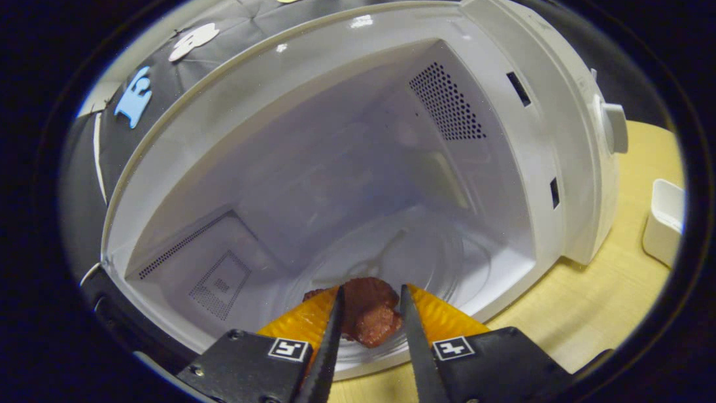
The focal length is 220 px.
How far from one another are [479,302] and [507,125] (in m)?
0.134

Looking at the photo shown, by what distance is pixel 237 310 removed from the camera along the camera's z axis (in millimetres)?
175

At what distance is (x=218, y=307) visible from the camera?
0.509ft

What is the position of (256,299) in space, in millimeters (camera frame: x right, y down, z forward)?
(-129, 139, 214)

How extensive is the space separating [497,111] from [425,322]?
0.126 metres

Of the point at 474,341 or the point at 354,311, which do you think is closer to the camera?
the point at 474,341

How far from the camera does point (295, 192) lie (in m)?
0.339

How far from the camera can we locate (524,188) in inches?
3.79

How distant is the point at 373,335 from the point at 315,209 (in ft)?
0.889

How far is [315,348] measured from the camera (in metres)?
0.063

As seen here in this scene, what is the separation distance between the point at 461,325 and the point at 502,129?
0.114 metres

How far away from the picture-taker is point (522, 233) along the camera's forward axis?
115mm

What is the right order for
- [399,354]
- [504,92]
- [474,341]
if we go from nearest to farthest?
1. [474,341]
2. [504,92]
3. [399,354]

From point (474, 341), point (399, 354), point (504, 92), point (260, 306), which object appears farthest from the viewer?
point (260, 306)

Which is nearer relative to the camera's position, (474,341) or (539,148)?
(474,341)

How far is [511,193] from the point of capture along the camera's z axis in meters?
0.111

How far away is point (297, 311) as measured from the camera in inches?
3.78

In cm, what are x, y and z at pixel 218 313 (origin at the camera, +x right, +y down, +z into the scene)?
(-14.4, 12.7, 14.6)

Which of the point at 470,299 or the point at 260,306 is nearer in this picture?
the point at 470,299

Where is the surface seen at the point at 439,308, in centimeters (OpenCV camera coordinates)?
(4.3, 6.5, 9.2)

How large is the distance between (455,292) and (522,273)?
0.057 m

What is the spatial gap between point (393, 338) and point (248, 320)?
16.0cm

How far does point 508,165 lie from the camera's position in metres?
0.100
